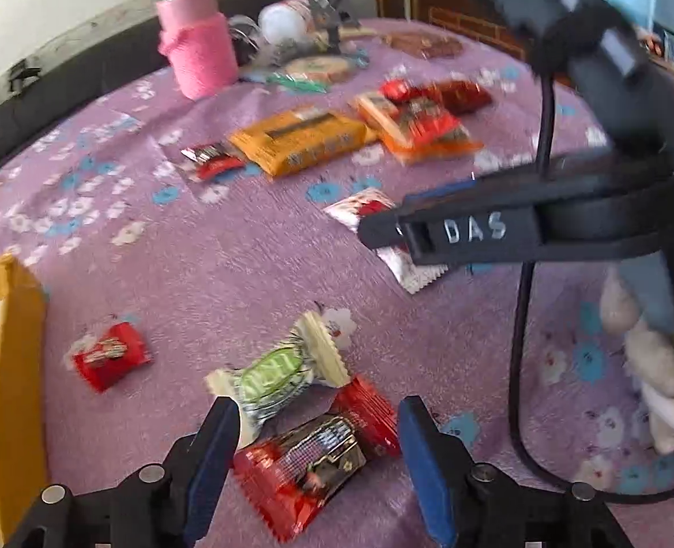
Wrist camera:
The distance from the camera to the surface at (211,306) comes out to 17.6 cm.
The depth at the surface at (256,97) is 33.6 cm.
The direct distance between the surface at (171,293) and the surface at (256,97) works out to 25.0 cm.
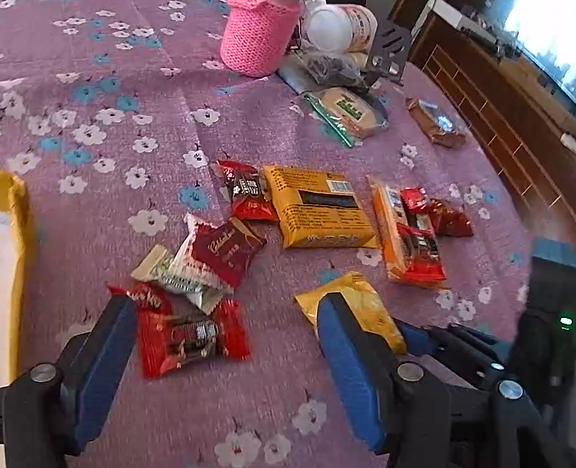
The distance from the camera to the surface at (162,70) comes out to 32.5 cm.
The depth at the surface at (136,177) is 25.8 cm.
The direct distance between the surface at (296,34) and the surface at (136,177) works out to 34.7 cm.
